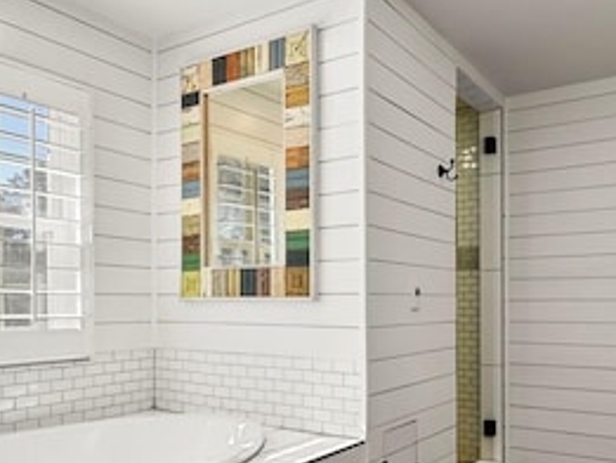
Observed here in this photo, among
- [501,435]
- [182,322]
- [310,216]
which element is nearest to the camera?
[310,216]

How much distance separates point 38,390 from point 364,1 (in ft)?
7.06

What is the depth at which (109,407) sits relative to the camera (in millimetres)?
2931

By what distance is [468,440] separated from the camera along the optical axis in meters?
3.90

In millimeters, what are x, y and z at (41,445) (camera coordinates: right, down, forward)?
(-1057, 866, 2382)

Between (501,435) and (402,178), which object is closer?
(402,178)

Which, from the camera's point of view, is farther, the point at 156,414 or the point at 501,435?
the point at 501,435

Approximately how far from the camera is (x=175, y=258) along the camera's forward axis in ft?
10.4

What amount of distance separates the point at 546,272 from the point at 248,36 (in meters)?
2.28

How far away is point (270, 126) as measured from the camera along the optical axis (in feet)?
9.32

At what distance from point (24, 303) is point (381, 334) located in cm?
153

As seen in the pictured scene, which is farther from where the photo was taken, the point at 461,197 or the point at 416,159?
the point at 461,197

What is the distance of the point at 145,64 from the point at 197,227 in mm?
923

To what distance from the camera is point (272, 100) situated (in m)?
2.85

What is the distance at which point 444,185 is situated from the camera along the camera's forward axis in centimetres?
322

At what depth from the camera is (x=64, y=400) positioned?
2.75 meters

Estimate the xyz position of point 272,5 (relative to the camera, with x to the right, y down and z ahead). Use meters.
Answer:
(-0.15, -0.99, 2.90)

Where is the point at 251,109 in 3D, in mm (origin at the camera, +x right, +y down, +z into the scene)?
(-253, -544, 2944)

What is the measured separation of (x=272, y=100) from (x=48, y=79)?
0.98 meters

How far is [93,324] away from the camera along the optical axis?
2.91 metres

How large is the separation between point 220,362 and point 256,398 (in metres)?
0.28

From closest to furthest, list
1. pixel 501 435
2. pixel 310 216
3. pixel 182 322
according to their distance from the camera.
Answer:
pixel 310 216 → pixel 182 322 → pixel 501 435

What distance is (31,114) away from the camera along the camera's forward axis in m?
2.75
